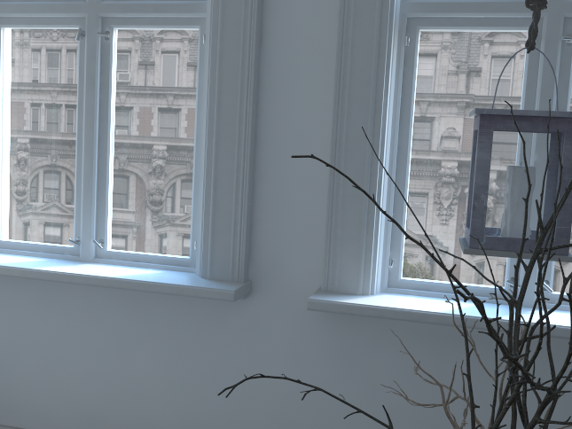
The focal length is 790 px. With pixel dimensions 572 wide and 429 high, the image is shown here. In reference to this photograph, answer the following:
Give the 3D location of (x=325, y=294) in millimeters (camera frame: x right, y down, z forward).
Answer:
(138, 287, 2828)

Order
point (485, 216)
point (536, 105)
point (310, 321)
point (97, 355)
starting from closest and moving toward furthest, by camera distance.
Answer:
point (485, 216), point (536, 105), point (310, 321), point (97, 355)

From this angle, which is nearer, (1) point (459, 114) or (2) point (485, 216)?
(2) point (485, 216)

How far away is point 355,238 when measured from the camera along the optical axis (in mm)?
2855

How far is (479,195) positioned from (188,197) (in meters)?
1.60

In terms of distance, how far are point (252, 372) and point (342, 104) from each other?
3.56ft

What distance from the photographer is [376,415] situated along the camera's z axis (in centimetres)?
296

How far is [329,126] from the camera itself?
114 inches

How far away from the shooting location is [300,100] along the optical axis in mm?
2922

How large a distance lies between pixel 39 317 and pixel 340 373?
50.7 inches

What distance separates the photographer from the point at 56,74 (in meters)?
3.22

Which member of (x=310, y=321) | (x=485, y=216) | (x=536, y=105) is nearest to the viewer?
(x=485, y=216)

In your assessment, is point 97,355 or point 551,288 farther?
point 97,355

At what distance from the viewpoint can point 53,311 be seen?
3.23 metres

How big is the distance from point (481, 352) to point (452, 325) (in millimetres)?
281

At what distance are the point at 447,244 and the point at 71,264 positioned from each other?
1472 millimetres

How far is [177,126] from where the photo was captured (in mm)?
3123

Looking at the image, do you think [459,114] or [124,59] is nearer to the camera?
[459,114]

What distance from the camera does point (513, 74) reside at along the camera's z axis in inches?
111

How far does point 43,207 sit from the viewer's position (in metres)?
3.29

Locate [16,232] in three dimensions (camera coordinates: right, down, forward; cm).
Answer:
(-117, 8, 333)

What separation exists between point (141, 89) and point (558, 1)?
61.5 inches

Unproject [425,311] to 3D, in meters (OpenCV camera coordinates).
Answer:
(0.46, 0.32, 2.66)
